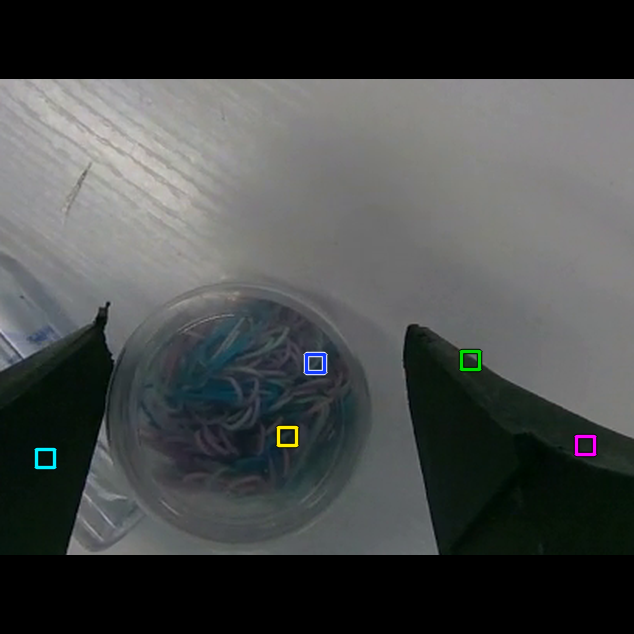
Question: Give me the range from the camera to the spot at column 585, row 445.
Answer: Approx. 3.2 in.

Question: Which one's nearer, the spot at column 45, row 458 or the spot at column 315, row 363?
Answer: The spot at column 45, row 458.

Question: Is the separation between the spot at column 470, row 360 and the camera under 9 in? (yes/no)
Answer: Yes.

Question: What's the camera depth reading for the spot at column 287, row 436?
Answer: Approx. 5.4 in.

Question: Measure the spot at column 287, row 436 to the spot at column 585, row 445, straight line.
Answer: Approx. 2.8 in.

